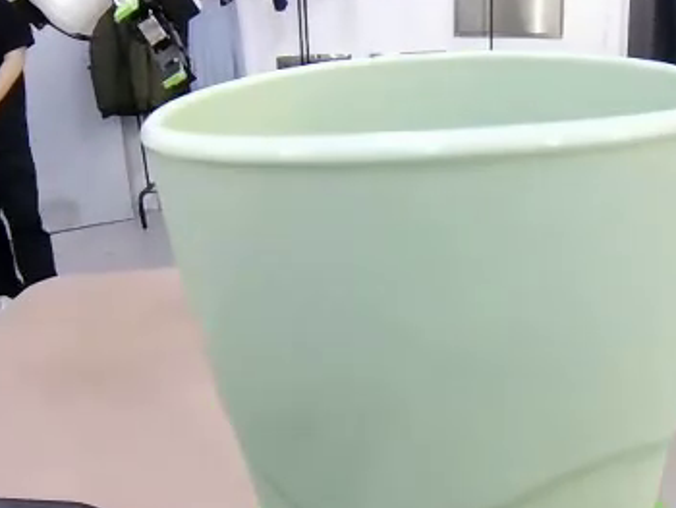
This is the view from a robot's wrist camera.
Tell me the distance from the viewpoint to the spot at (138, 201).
415.5 centimetres
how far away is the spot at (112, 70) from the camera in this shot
372.3 centimetres
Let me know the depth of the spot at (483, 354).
6.4 centimetres
